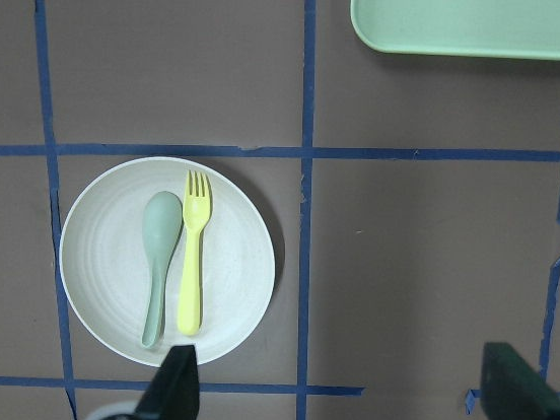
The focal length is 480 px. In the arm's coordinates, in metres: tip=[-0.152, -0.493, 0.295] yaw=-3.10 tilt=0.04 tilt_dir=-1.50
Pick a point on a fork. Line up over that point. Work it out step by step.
Fork: at (190, 253)
Going straight down, the gripper lands at: (324, 232)
Gap right in the image ≈ -0.125 m
Gap up in the image ≈ -0.017 m
Image right, in the arm's axes = (cos(yaw), sin(yaw)) = (cos(-3.10), sin(-3.10)) = (-0.999, -0.042)
Image up, in the arm's axes = (-sin(yaw), cos(yaw)) = (0.042, -0.999)
Move = gap right * image right + gap up * image up = -0.125 * (-0.999, -0.042) + (-0.017) * (0.042, -0.999) = (0.124, 0.022) m
Target = tip + move = (-0.152, -0.493) + (0.124, 0.022) = (-0.028, -0.471) m
Distance to move = sqrt(0.124^2 + 0.022^2) = 0.126 m
Lined up before moving (within 0.02 m)? 0.126 >= 0.02, so no
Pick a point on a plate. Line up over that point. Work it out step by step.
Plate: at (103, 264)
Going straight down, the gripper lands at: (324, 232)
Gap right in the image ≈ -0.211 m
Gap up in the image ≈ -0.028 m
Image right, in the arm's axes = (cos(yaw), sin(yaw)) = (cos(-3.10), sin(-3.10)) = (-0.999, -0.042)
Image up, in the arm's axes = (-sin(yaw), cos(yaw)) = (0.042, -0.999)
Move = gap right * image right + gap up * image up = -0.211 * (-0.999, -0.042) + (-0.028) * (0.042, -0.999) = (0.210, 0.037) m
Target = tip + move = (-0.152, -0.493) + (0.210, 0.037) = (0.058, -0.456) m
Distance to move = sqrt(0.210^2 + 0.037^2) = 0.213 m
Lined up before moving (within 0.02 m)? 0.213 >= 0.02, so no
